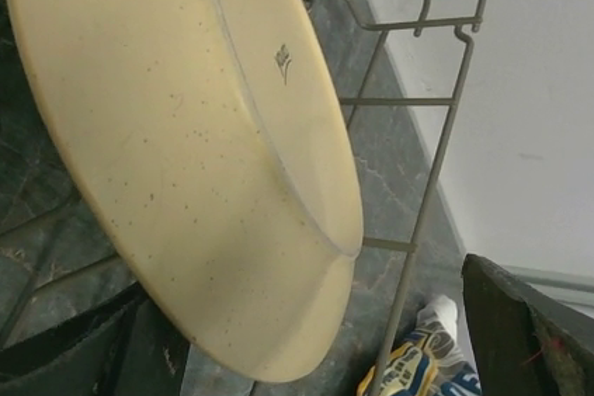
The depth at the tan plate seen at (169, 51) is 10.7 cm.
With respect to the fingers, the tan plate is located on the left.
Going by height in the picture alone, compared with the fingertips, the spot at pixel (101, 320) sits lower.
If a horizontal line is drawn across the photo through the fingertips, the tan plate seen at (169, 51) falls above it.
